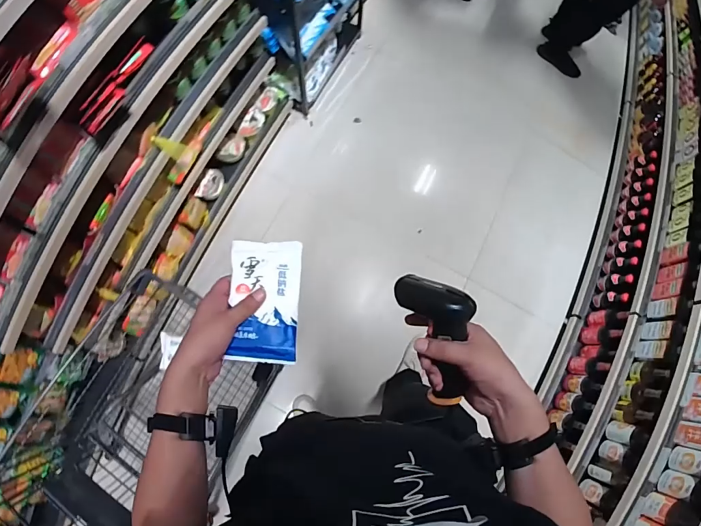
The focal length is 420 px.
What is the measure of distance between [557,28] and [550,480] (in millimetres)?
2349

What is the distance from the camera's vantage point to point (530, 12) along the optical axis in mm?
2040

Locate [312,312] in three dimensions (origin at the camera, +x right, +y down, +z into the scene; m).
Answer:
(-0.150, 0.200, 1.676)

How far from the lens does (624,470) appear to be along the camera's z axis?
0.89 m

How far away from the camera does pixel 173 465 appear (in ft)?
1.43

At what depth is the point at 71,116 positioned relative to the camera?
2.217ft

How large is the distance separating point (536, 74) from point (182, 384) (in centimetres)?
221.3

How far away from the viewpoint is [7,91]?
18.89 inches

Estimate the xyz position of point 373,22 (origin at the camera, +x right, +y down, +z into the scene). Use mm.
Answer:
(140, -1227, 1900)

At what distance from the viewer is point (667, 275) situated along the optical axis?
45.39 inches

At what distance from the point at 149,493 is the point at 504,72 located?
2228 millimetres

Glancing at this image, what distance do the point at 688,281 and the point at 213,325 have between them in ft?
4.51

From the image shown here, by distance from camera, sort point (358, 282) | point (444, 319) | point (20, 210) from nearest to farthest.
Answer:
point (444, 319) → point (20, 210) → point (358, 282)

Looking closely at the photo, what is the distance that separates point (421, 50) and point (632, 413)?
6.019 ft

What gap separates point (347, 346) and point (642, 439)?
1.16m

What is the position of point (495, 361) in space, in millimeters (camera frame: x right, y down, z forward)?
(172, 115, 465)

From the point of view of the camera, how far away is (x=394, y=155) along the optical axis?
1.88 metres

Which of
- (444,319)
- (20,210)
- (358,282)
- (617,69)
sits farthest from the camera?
(617,69)

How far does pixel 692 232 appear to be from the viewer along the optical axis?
1.10m

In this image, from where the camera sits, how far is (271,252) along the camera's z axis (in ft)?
1.93

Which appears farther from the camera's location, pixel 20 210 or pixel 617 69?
pixel 617 69

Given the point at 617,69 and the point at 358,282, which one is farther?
the point at 617,69
